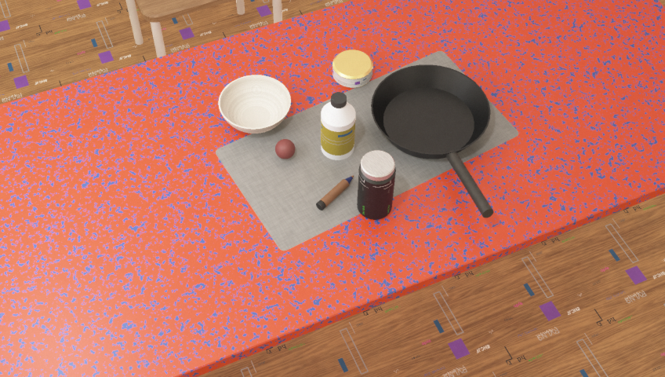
- depth at the can seen at <352, 68>: 1.91 meters
- distance from camera to the pan seen at <434, 117>: 1.87 meters
- the marker seen at <333, 193> range from camera: 1.74 meters
- the jar seen at <376, 184> or the surface at <142, 113> nearer camera: the jar seen at <376, 184>
